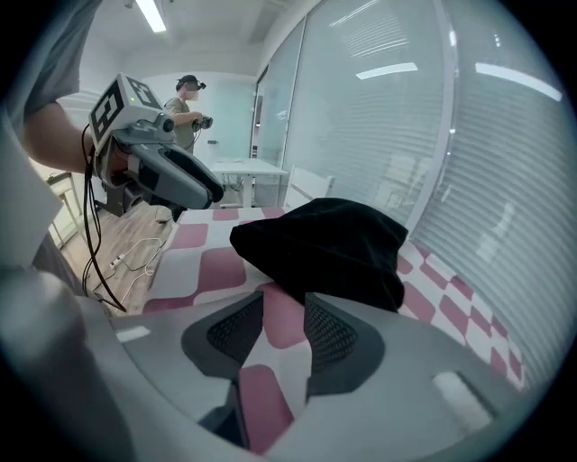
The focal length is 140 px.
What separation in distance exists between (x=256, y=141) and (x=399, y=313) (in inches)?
123.32

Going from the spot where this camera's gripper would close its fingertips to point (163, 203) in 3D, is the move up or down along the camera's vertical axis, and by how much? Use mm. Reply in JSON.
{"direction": "up", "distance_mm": 83}

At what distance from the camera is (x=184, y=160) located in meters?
0.140

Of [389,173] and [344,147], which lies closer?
[389,173]

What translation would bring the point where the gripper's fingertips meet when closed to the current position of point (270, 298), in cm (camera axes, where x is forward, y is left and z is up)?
(5.1, 1.4, -3.4)

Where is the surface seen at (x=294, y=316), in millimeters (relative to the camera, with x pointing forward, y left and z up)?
(141, -7, -101)

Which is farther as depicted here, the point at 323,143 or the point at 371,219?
the point at 323,143

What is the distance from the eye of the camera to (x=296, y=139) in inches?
36.09

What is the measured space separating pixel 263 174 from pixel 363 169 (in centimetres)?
70.2

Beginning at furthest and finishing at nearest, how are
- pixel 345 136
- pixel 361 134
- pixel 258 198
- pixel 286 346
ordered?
pixel 258 198, pixel 345 136, pixel 361 134, pixel 286 346

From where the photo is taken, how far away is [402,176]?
0.355 m

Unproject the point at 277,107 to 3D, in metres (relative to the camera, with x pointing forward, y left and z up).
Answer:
(1.139, 0.111, 1.242)

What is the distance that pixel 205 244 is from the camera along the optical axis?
0.713 ft

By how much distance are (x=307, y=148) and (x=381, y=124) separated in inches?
19.80

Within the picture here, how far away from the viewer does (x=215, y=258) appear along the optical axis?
0.642ft

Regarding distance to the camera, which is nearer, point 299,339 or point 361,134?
point 299,339

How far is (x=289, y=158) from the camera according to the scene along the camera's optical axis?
40.76 inches

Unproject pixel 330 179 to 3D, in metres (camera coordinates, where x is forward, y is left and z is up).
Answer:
(0.499, -0.164, 0.190)

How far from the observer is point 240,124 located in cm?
226.0

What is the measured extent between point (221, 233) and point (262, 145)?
181.4 cm

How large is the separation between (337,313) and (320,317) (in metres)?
0.019

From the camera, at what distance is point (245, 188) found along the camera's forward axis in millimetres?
1067

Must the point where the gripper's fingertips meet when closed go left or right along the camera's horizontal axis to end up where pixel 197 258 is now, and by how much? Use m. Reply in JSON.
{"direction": "left", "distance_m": 0.132}

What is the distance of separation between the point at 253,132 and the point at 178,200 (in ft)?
9.901

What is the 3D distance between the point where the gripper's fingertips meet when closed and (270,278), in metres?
0.082

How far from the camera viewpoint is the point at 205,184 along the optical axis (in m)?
0.150

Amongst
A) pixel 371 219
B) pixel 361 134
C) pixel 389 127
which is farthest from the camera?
pixel 361 134
